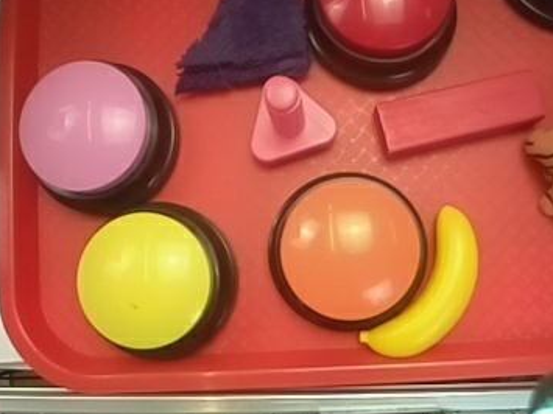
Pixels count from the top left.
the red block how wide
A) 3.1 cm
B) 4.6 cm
A
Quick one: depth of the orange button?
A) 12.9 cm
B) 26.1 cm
B
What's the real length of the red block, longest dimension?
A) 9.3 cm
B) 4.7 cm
A
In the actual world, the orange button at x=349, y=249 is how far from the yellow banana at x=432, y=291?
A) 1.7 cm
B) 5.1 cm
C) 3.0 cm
B
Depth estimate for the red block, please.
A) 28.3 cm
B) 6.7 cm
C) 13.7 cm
A
